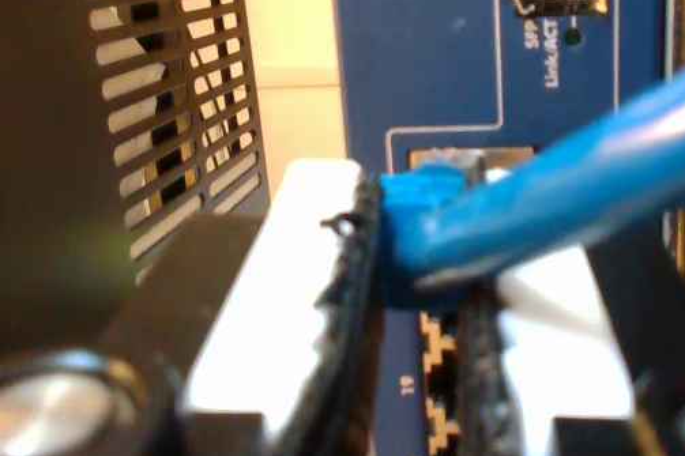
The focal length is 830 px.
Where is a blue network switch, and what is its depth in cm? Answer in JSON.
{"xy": [443, 64], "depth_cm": 11.2}
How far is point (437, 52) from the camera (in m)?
0.111
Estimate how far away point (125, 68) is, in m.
0.357
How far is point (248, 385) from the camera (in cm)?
6.6
